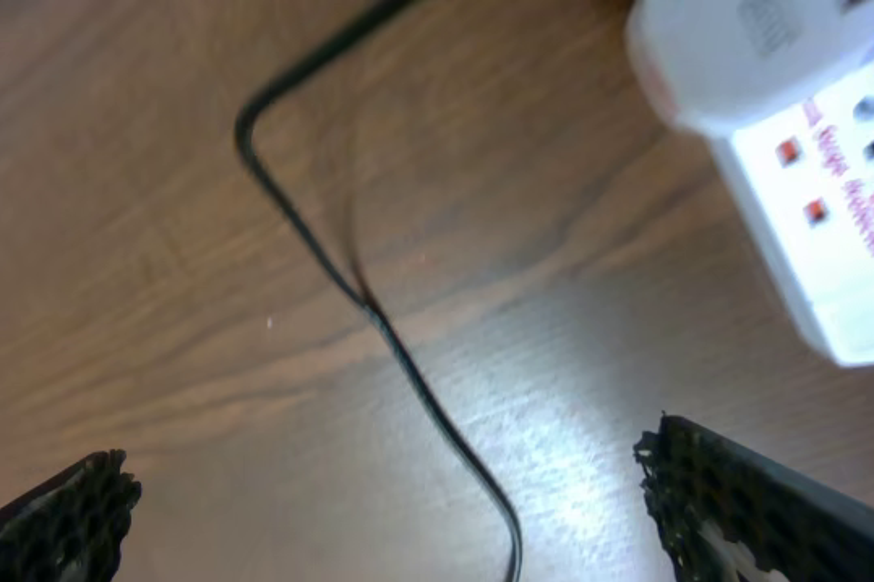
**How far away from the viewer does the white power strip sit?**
Around 0.166 metres.

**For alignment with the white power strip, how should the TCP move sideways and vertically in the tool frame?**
Right by 0.136 metres / up by 0.050 metres.

